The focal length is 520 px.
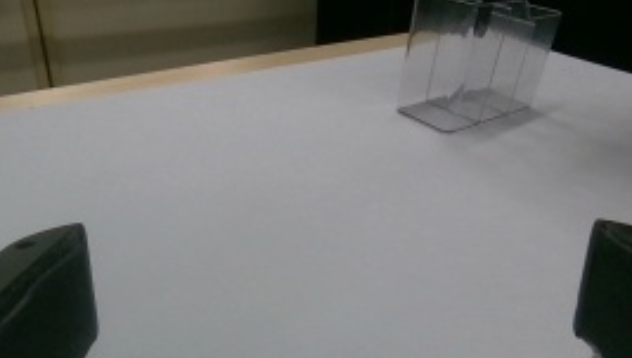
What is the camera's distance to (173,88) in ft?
1.517

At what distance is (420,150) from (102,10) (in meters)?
1.358

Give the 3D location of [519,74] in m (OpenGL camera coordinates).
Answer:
(0.171, 0.087, -0.451)

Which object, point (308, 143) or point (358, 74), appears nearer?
point (308, 143)

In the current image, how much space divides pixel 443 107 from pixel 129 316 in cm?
29.7

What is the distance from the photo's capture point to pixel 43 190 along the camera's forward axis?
0.982 feet

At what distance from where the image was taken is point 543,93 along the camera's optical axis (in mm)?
532

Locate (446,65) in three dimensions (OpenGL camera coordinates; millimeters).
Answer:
(99, 87, -409)

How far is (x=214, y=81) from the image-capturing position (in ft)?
1.598

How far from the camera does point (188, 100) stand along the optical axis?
0.440m

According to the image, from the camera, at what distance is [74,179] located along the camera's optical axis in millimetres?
315

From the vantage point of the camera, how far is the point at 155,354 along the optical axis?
20.3 cm

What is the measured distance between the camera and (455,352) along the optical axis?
221 millimetres

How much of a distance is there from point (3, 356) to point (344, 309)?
18.6 centimetres

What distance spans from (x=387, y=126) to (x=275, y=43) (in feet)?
5.090

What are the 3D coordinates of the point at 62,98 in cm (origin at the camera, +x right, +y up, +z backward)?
(-24.2, 7.7, -48.0)

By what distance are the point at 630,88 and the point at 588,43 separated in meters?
0.501

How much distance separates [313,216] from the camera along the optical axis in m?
0.303

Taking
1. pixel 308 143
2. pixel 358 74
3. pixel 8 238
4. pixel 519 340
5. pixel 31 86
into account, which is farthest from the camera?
pixel 31 86

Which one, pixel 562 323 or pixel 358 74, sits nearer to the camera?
pixel 562 323

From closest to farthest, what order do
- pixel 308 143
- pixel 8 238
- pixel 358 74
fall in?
pixel 8 238 < pixel 308 143 < pixel 358 74

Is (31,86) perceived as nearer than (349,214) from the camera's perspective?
No

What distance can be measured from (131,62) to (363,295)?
152.3cm
